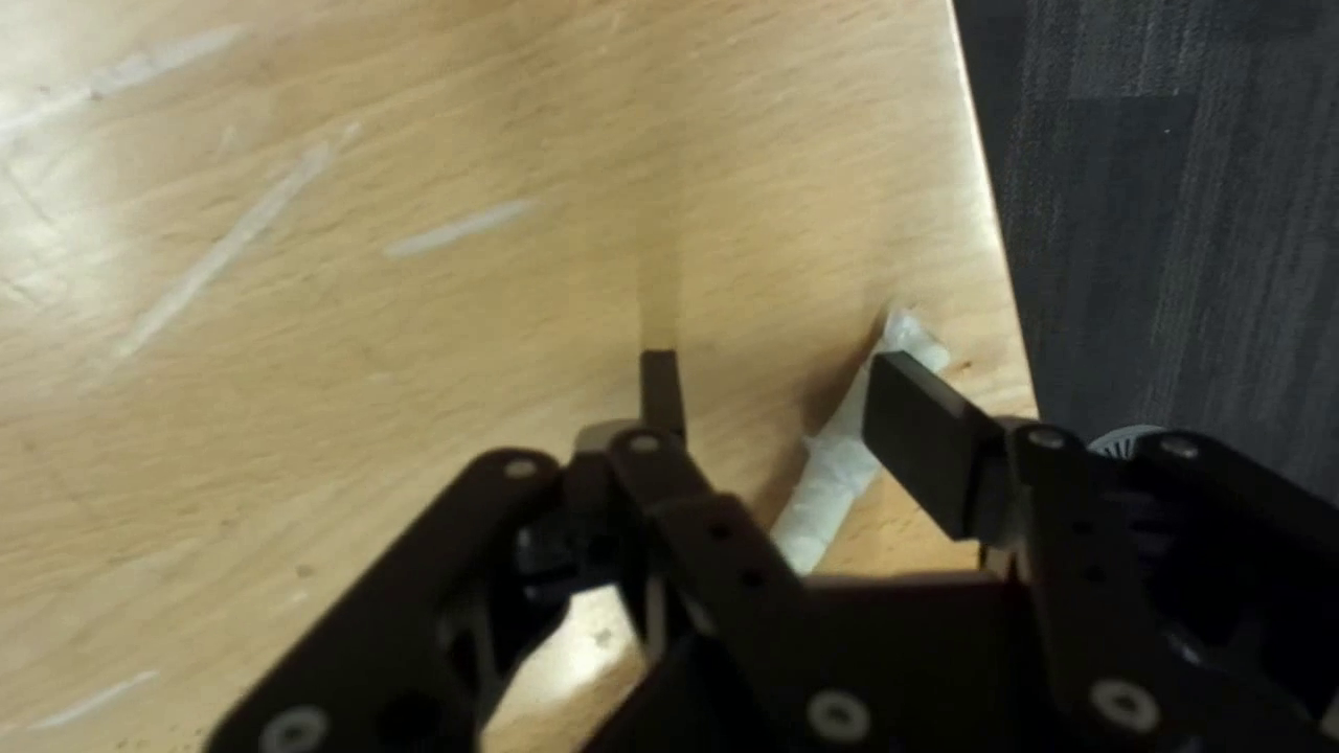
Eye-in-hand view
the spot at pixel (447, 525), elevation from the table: 67 millimeters.
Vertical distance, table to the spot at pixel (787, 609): 91 millimeters.
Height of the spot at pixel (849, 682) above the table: 101 millimeters.
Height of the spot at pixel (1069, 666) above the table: 101 millimeters.
